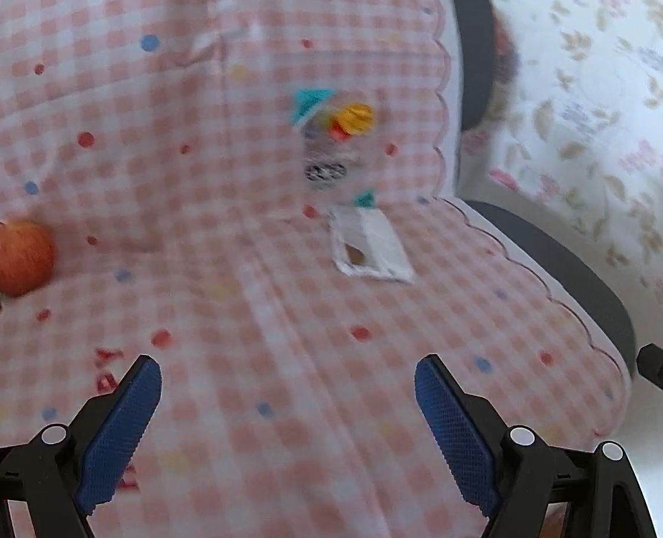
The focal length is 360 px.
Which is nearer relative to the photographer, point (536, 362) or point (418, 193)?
point (536, 362)

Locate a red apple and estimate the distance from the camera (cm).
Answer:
(17, 257), 22.9 cm

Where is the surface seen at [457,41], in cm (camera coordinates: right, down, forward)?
(16.9, -28.4, 37.4)

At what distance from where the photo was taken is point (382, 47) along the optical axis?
0.338 m

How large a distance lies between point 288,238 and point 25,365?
0.879ft

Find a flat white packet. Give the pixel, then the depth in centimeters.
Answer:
[370, 246], 35.1 centimeters

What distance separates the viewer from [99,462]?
0.060 metres

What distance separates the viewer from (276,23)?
0.898 feet

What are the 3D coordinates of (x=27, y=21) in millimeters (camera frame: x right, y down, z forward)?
(-243, -210, 163)

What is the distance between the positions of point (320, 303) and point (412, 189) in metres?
0.245

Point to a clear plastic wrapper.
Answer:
[332, 141]

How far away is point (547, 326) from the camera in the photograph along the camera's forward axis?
30.4cm

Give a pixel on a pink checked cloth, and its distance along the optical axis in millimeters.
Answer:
(284, 393), 218 millimeters

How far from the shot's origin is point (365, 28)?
32.1cm

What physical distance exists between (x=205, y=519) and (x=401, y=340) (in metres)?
0.185

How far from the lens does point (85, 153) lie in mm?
247

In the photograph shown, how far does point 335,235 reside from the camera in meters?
0.363

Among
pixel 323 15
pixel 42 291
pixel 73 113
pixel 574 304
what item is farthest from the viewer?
pixel 574 304

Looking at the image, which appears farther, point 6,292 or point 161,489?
point 6,292

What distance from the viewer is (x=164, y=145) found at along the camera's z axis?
0.932ft

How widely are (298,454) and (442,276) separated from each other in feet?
0.741
